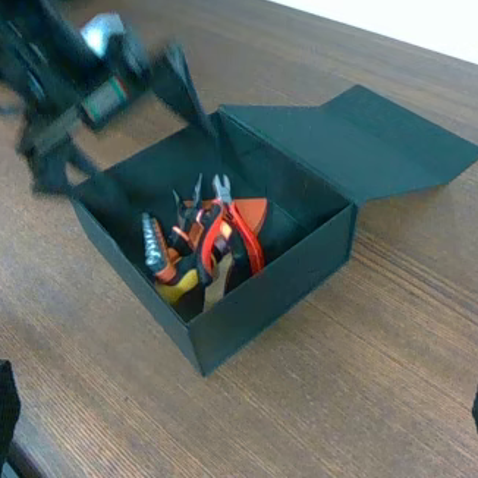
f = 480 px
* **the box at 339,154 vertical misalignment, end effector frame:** Down: 0.08 meters.
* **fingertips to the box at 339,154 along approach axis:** 0.40 meters.
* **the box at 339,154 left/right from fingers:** Right: 0.09 meters.
